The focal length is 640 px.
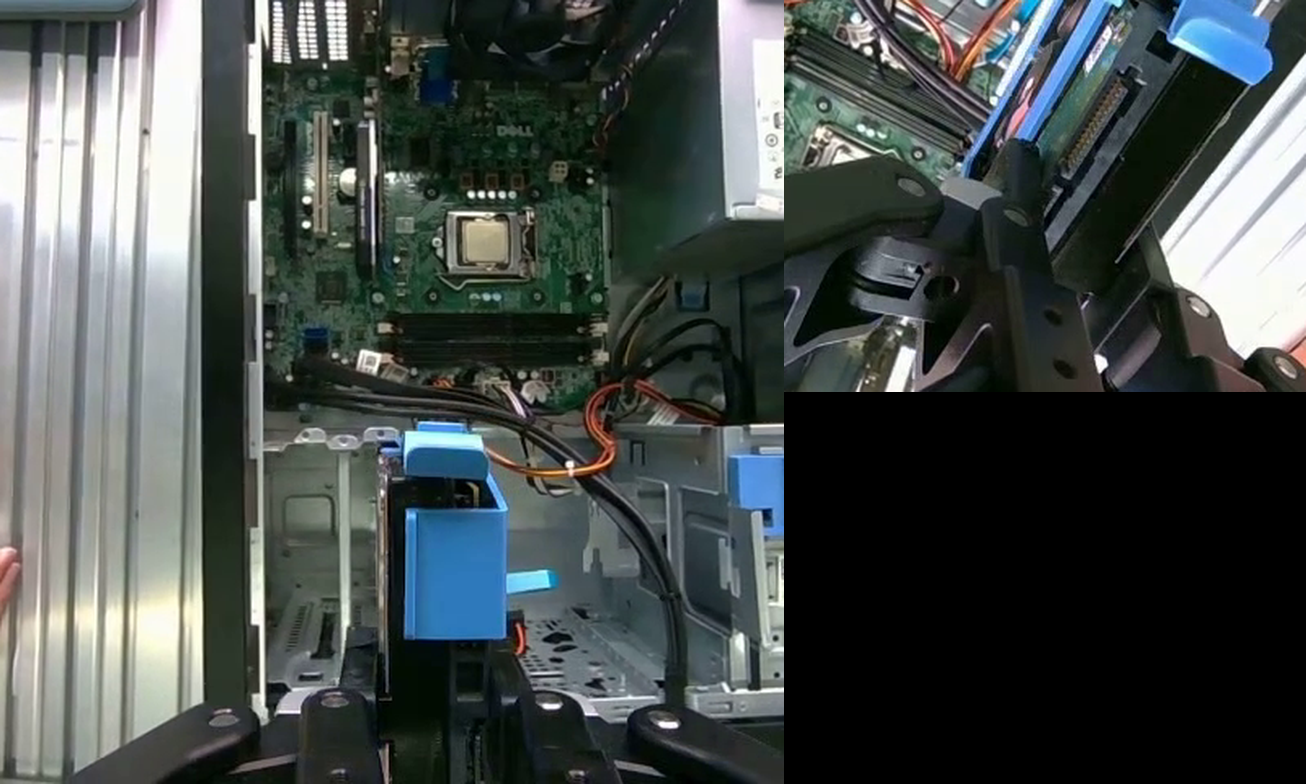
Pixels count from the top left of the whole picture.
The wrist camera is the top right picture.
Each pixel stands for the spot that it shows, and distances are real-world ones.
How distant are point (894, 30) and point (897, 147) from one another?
0.117 m

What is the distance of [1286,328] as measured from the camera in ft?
1.804

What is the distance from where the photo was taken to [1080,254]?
0.137 m

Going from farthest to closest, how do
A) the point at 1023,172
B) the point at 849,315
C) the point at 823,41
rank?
the point at 823,41
the point at 1023,172
the point at 849,315

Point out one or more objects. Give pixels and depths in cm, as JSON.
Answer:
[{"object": "disk", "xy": [1109, 106], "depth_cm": 13.0}]

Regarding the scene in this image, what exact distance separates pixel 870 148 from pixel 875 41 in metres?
0.083

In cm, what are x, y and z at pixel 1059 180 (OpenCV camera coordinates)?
(0.3, -0.3, 13.9)

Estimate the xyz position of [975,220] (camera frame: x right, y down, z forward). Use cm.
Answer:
(-1.3, 0.5, 12.2)

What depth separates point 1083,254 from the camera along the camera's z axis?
13.7 centimetres

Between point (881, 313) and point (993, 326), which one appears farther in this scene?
point (881, 313)

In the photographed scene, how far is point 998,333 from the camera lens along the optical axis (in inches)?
3.53

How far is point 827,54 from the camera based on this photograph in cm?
43.2

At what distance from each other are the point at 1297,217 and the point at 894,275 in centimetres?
45.1

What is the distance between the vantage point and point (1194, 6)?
11.5 cm

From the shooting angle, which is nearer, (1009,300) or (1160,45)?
(1009,300)

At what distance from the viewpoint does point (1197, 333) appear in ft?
0.386

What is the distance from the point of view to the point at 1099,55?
0.457 feet
